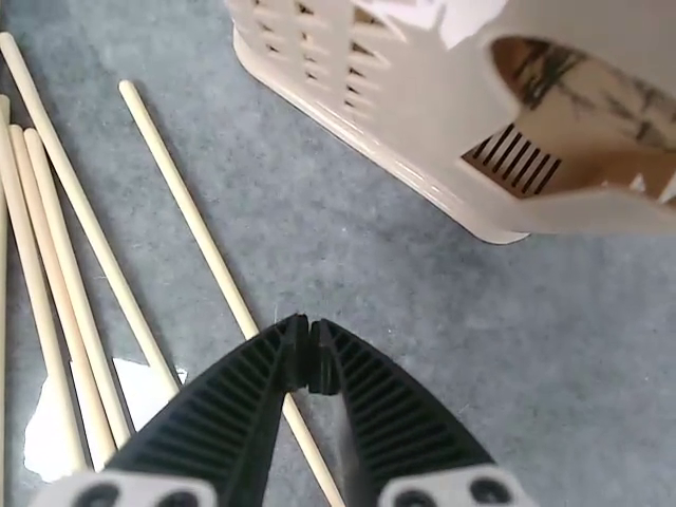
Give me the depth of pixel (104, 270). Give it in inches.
approximately 7.4 in
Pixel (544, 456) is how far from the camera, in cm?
approximately 19.9 cm
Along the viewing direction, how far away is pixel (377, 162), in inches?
approximately 7.5 in
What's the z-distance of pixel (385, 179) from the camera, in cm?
approximately 19.4 cm
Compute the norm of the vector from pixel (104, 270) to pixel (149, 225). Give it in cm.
approximately 2.5 cm
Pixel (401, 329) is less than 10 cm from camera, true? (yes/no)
no
